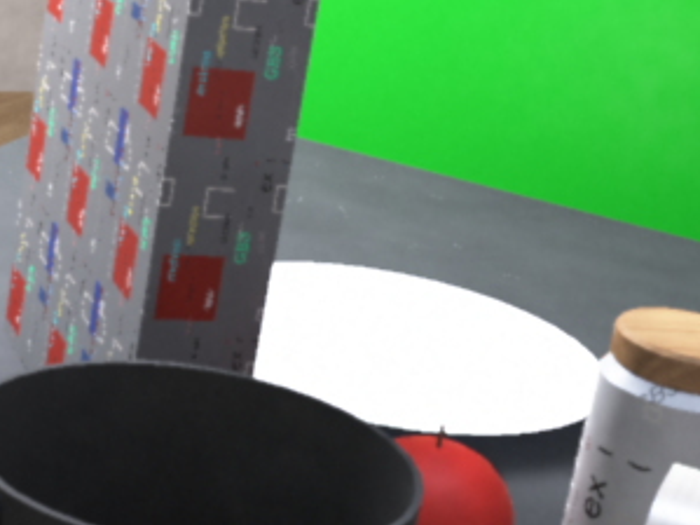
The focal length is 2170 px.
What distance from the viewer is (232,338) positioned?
93.8cm

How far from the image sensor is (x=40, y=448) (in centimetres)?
84.6

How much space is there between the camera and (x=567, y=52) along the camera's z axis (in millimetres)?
1539

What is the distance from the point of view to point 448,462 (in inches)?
34.77

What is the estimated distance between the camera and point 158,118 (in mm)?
909

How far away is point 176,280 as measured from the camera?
0.919 m

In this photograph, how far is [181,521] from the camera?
0.882 meters
